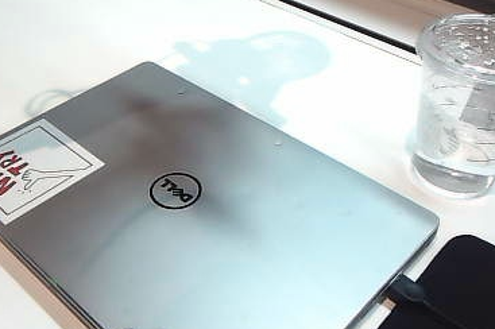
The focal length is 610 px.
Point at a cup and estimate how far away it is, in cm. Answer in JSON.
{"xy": [486, 61], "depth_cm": 41.9}
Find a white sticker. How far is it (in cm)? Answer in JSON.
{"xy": [15, 174], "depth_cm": 48.9}
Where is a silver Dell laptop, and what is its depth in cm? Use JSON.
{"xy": [171, 215], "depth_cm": 45.0}
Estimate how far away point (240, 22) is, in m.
0.728
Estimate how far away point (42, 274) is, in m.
0.411
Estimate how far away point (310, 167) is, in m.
0.487
